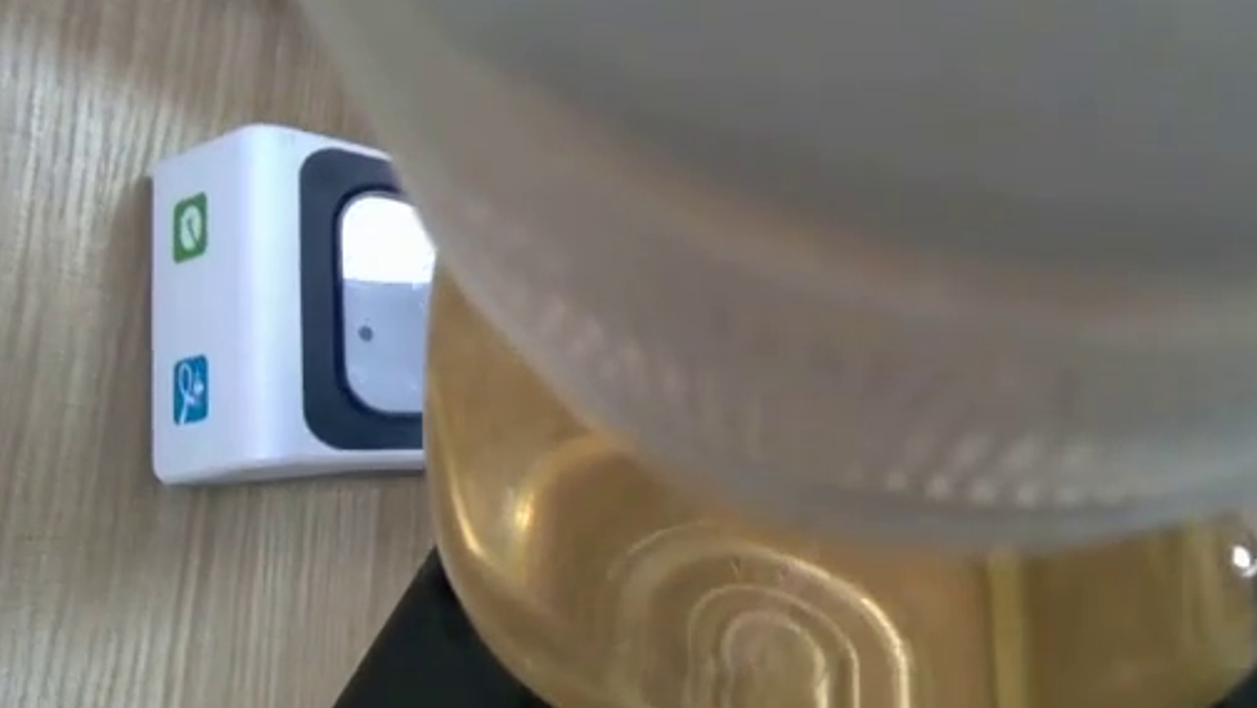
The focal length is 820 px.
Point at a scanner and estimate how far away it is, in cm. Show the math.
Location: (281, 301)
Edge pixels: (293, 130), (293, 475)
Size in the image = 475 - 130 = 345 px
True size ≈ 9.3 cm
Distance = focal length · true size / size in the image = 820 · 9.3 / 345 = 22.1 cm
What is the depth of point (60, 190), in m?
0.22
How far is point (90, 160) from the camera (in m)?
0.23
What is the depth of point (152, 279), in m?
0.23
